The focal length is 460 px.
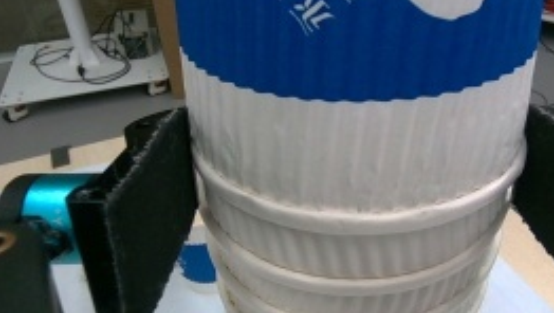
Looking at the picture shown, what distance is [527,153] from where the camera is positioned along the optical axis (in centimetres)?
9.9

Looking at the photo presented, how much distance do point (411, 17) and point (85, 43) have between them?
7.694 feet

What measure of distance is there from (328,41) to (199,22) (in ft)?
0.08

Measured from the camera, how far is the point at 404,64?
0.07m

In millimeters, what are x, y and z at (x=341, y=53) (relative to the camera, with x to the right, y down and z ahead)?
(10, -16, 70)

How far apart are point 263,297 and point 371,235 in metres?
0.03

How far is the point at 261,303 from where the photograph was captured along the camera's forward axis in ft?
0.34

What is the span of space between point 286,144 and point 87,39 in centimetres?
234.0

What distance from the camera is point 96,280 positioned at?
0.257 feet

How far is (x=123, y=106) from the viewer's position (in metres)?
2.05

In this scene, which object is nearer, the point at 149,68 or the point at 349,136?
the point at 349,136

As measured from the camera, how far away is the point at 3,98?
198.1 cm

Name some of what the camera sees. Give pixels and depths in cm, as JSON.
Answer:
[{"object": "nested cup rims", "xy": [358, 259], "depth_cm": 8.6}]

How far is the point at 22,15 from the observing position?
2528mm

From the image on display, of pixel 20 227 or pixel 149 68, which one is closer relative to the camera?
pixel 20 227

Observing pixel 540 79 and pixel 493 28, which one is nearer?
pixel 493 28

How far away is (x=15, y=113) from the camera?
1.99 meters

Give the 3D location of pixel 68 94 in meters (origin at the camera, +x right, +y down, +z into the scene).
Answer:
(-0.851, -0.256, 1.977)
